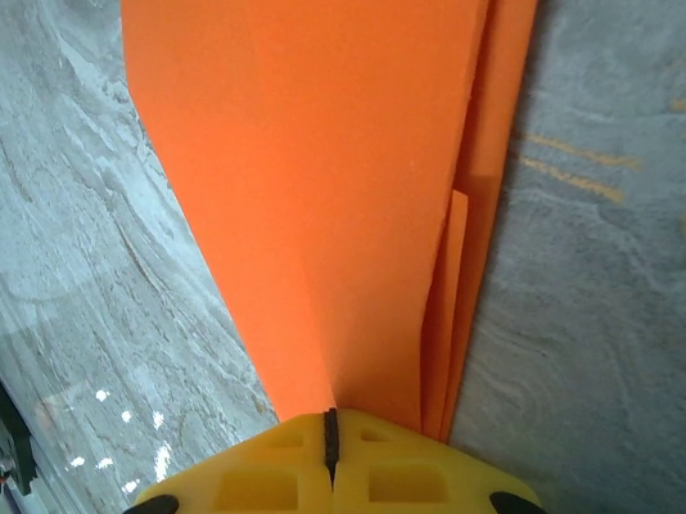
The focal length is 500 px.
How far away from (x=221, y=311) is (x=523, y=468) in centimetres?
7.1

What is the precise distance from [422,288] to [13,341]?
11.59 inches

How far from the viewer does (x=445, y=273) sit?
6.9 centimetres

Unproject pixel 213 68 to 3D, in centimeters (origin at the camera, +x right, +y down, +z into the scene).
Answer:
(-2.4, -3.4, 9.0)

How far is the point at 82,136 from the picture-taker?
142 millimetres

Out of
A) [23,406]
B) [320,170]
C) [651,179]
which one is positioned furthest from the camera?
[23,406]

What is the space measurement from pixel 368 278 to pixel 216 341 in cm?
5.7

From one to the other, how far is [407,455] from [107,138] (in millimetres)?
111

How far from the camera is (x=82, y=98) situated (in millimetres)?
135

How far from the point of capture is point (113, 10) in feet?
0.368

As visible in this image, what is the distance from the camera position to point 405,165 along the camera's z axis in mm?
68

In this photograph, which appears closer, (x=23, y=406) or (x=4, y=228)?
(x=4, y=228)

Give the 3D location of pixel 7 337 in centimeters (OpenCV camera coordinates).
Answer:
(-20.0, 4.8, 29.1)

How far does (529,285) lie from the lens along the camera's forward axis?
6.3 cm

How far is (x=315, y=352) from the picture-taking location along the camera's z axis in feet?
0.304

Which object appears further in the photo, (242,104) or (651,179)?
(242,104)

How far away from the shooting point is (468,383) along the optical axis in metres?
0.073

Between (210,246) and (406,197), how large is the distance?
55mm

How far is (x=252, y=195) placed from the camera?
0.093 meters

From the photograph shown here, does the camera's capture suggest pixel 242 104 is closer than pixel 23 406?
Yes

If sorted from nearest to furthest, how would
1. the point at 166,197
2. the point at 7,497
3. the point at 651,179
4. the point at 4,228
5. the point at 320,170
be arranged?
the point at 651,179 → the point at 320,170 → the point at 166,197 → the point at 4,228 → the point at 7,497

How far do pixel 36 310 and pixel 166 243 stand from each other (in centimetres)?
14.6

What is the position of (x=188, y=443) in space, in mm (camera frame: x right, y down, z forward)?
(-46, 56, 149)
